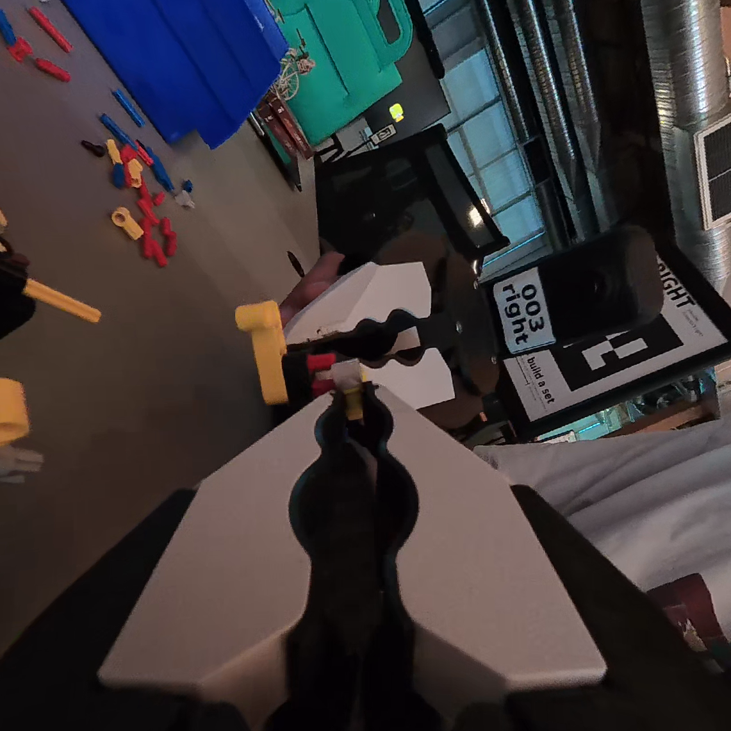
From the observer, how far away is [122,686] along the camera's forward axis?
58 millimetres

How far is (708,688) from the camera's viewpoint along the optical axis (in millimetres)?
59

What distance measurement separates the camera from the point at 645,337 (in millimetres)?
732

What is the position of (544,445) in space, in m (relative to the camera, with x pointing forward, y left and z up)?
(0.463, -0.163, -0.077)

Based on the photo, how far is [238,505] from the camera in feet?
0.288

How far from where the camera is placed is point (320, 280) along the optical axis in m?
0.241

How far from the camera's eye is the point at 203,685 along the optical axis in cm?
5.8

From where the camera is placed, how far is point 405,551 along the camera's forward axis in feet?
0.257

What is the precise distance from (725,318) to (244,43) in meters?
0.652

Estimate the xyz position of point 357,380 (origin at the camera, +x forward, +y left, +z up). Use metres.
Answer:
(0.152, 0.002, -0.006)

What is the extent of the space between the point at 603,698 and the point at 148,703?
54 mm

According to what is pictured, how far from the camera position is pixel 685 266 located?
763 millimetres

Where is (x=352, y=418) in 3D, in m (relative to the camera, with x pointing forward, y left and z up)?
(0.150, 0.004, -0.017)

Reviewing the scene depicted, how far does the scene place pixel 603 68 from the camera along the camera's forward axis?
5250 mm

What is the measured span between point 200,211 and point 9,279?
29.5cm
